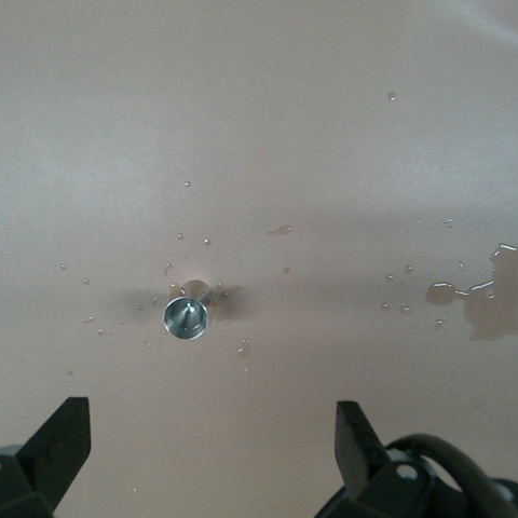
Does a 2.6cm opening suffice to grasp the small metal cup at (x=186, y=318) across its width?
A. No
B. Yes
A. No
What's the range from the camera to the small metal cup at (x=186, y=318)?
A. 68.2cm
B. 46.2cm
B. 46.2cm
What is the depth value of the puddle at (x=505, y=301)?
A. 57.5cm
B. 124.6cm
A. 57.5cm
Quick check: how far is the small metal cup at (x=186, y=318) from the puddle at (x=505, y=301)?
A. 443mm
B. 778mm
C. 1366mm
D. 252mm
A. 443mm
